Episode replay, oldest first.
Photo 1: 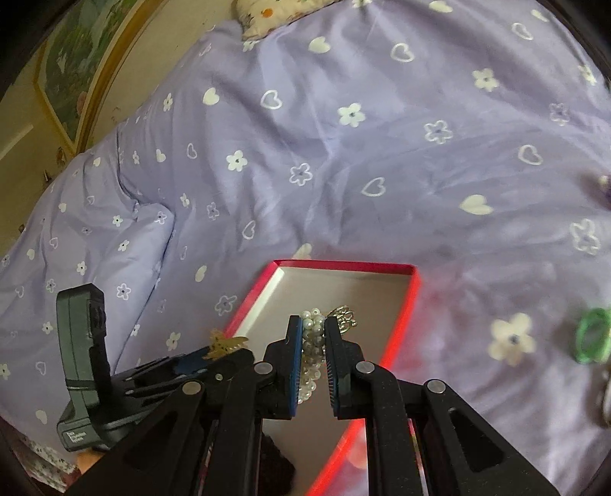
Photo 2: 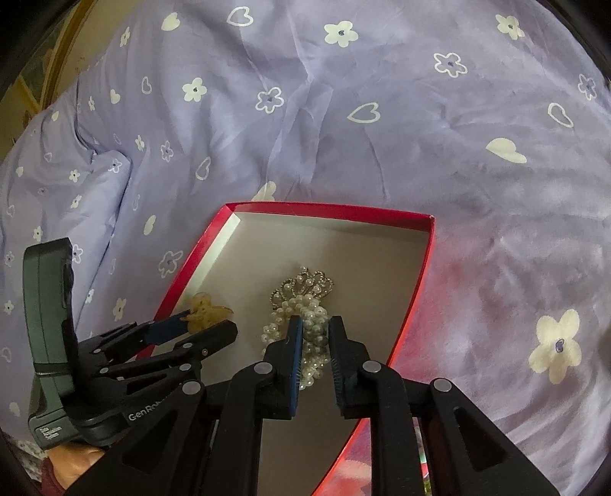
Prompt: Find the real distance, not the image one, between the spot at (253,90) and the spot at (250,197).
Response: 17.0 cm

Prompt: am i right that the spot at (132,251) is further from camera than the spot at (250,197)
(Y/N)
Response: Y

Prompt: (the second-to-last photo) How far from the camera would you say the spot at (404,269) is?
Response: 20.9 cm

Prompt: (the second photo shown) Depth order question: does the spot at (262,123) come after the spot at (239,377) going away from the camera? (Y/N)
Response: Y

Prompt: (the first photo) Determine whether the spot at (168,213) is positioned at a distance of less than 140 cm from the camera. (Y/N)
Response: Y

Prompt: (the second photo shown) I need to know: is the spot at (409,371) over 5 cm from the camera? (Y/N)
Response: Y

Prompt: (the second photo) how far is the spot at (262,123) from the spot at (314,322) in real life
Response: 27.3 cm

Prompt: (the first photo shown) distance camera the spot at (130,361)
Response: 39.9 cm

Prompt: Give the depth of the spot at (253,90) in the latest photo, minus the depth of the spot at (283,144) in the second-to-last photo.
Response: -11.8 cm

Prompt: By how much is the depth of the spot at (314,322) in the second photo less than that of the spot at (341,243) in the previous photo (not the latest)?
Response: 17.9 cm

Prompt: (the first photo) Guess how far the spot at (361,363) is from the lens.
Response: 8.0 cm

